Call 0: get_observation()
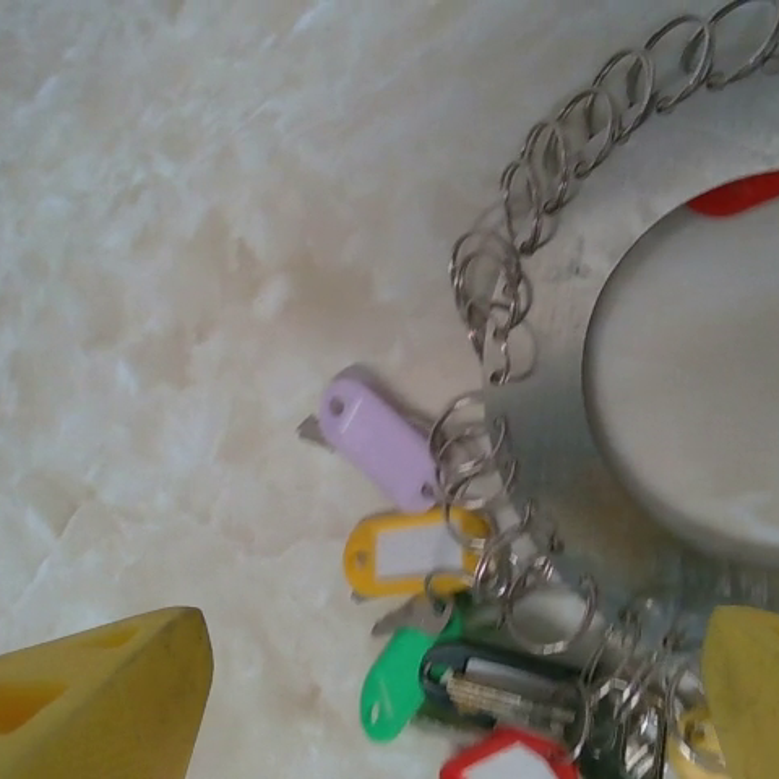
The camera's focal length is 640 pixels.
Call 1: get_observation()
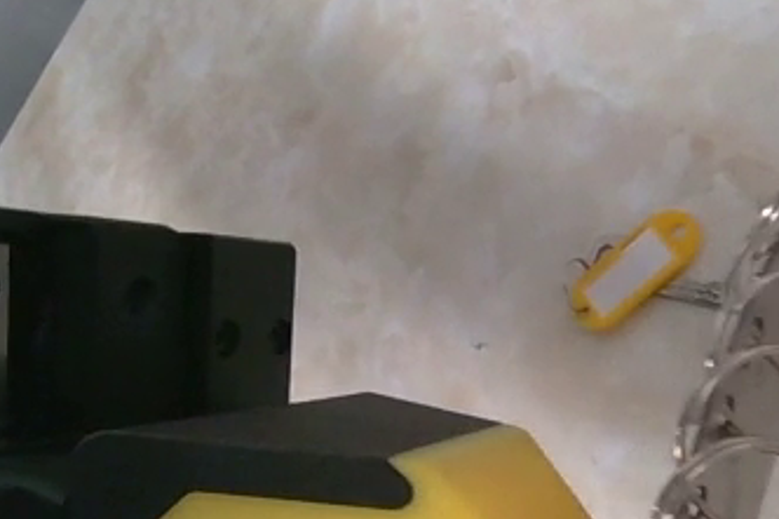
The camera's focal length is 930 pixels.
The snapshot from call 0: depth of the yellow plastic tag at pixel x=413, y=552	183 mm
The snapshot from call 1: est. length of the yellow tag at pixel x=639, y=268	48 mm
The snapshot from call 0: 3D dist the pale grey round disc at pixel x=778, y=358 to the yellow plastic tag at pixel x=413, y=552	108 mm
